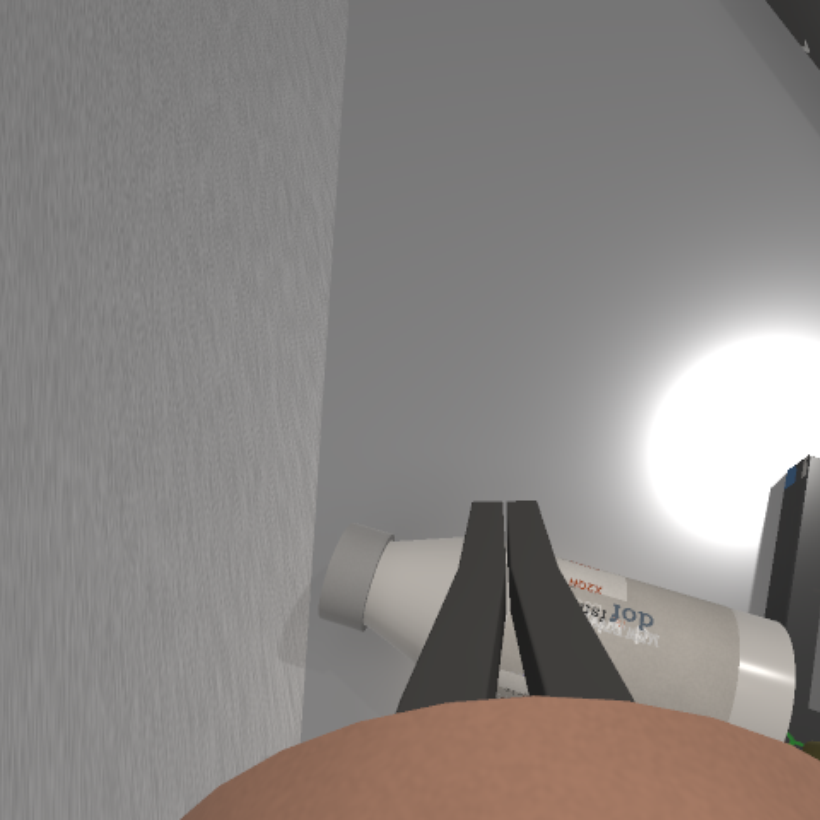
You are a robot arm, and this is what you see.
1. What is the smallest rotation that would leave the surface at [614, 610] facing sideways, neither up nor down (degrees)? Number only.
68
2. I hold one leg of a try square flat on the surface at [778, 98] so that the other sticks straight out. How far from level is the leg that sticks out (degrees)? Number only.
90
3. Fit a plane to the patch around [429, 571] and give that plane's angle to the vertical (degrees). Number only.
65
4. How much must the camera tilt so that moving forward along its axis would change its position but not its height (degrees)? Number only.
67
